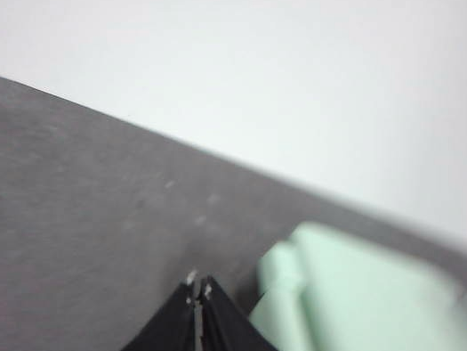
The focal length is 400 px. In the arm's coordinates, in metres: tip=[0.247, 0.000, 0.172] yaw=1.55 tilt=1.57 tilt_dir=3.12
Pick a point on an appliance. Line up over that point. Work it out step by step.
Appliance: pixel (352, 322)
Spot straight below the gripper: below the picture
Gap right in the picture: about 0.122 m
Gap up in the picture: about 0.105 m
Picture right, in the arm's axes = (cos(yaw), sin(yaw)) = (cos(1.55), sin(1.55)) = (0.021, 1.000)
Picture up, in the arm's axes = (-sin(yaw), cos(yaw)) = (-1.000, 0.021)
Move = gap right * picture right + gap up * picture up = 0.122 * (0.021, 1.000) + 0.105 * (-1.000, 0.021) = (-0.102, 0.124) m
New position = tip + move = (0.247, 0.000) + (-0.102, 0.124) = (0.145, 0.124) m
Length of the move = sqrt((-0.102)^2 + 0.124^2) = 0.161 m
Lined up to begin with (within 0.02 m)? 0.161 >= 0.02, so no
